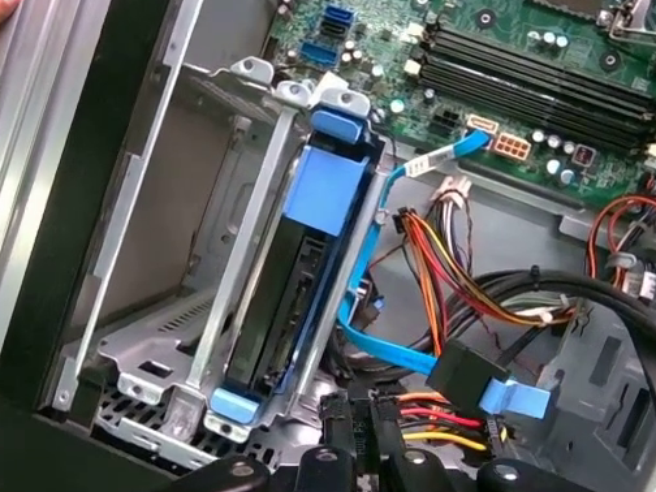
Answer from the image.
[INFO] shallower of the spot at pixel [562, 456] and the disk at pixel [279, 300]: The disk at pixel [279, 300]
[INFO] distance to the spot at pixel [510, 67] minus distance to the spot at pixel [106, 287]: 5 inches
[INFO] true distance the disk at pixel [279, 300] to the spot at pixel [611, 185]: 9 inches
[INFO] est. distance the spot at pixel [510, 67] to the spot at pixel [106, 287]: 10 inches
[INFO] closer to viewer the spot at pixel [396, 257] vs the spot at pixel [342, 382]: The spot at pixel [342, 382]
